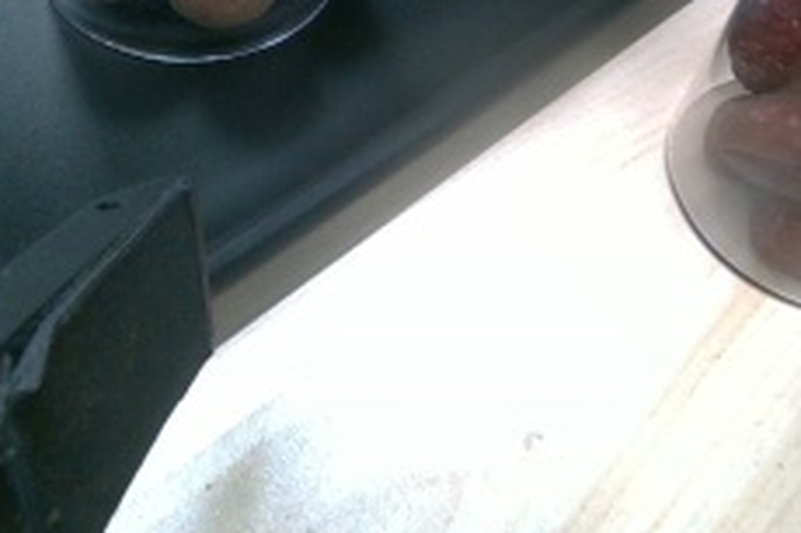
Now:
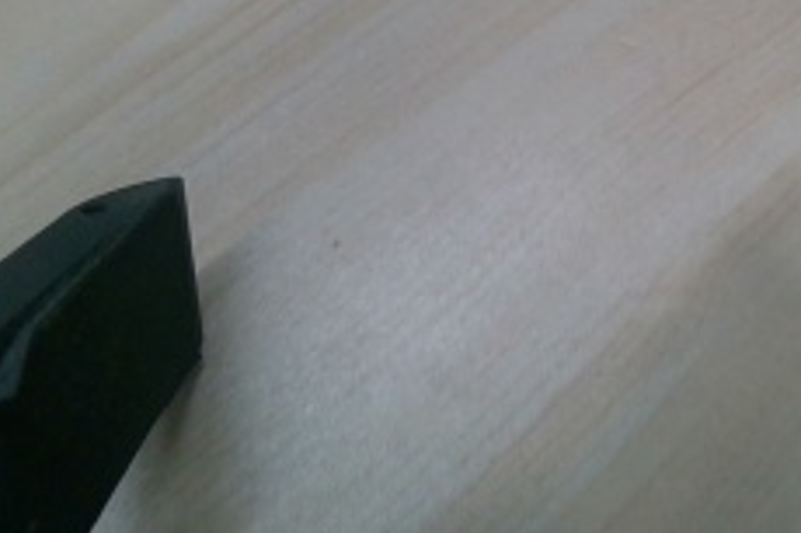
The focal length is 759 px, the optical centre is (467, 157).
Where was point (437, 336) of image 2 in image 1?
out of view
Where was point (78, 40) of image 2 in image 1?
out of view
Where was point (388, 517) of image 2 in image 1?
out of view
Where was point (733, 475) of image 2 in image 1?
out of view
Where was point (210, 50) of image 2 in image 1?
out of view
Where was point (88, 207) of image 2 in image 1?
on the gripper
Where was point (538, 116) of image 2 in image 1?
out of view
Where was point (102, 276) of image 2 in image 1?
on the gripper
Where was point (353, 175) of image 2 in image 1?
out of view
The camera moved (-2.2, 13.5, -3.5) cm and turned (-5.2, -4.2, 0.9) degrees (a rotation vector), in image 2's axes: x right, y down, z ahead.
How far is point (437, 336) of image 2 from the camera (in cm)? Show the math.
In image 1: out of view, so can't triangulate
Depth by eye ≈ 10.2 cm
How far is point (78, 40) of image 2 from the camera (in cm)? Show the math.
In image 1: out of view, so can't triangulate
Depth by eye ≈ 12.2 cm
